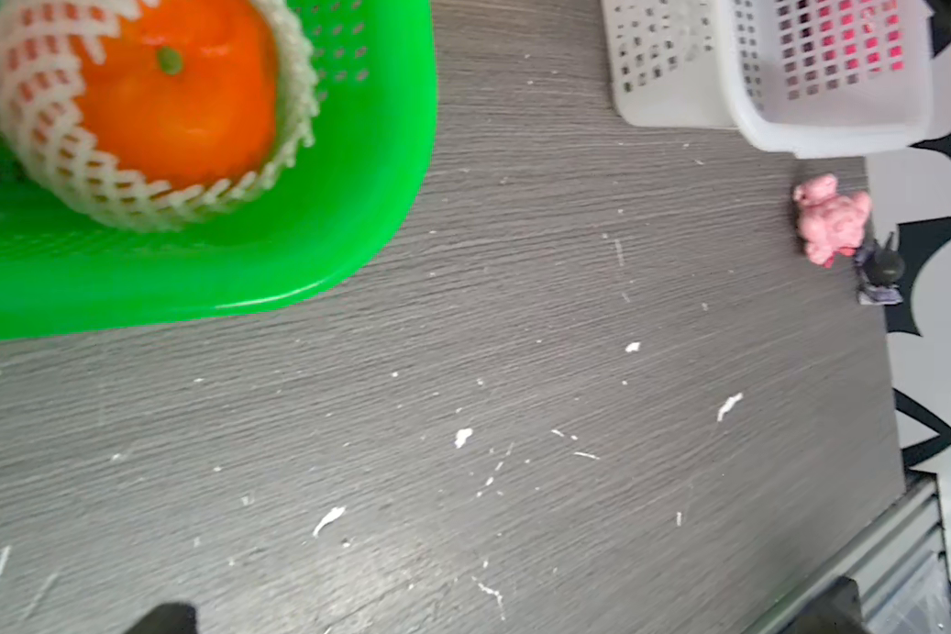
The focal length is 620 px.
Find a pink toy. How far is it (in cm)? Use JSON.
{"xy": [828, 216], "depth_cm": 50.3}
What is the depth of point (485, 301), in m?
0.325
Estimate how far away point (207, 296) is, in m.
0.154
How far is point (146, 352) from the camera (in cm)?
22.9
